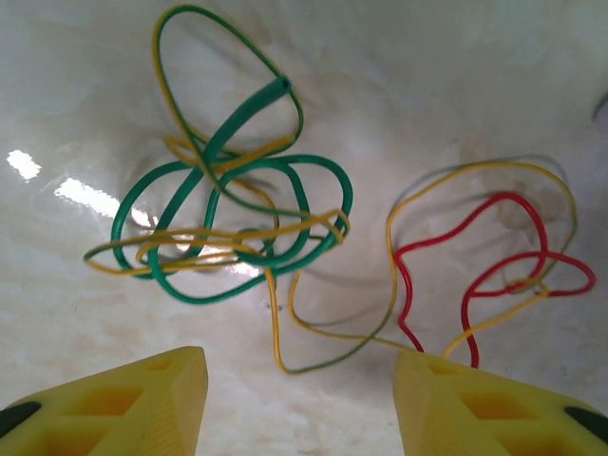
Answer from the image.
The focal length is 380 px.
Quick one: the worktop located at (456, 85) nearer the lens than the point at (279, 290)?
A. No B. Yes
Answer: B
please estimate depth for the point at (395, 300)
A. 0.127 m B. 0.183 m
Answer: B
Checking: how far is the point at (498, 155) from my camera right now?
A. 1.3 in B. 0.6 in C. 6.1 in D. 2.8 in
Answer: C
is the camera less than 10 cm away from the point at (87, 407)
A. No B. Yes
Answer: B
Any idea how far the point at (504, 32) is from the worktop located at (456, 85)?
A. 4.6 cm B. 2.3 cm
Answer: B
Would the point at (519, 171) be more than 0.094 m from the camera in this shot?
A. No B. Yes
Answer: B
